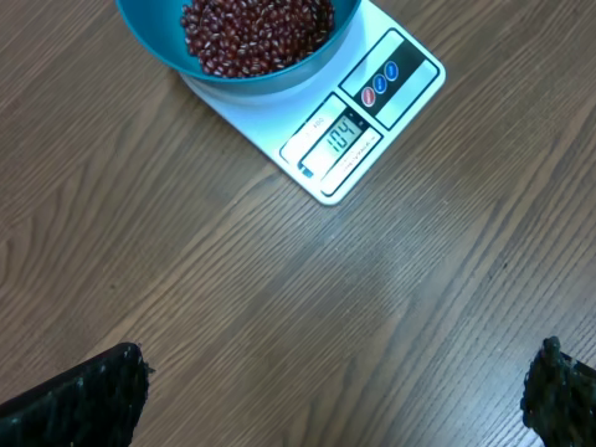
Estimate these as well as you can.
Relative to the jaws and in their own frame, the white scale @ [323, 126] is 1.6 cm to the left, 0.1 cm up and 25.4 cm forward.
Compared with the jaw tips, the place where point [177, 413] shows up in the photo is lower.
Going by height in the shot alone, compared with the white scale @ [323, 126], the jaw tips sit lower.
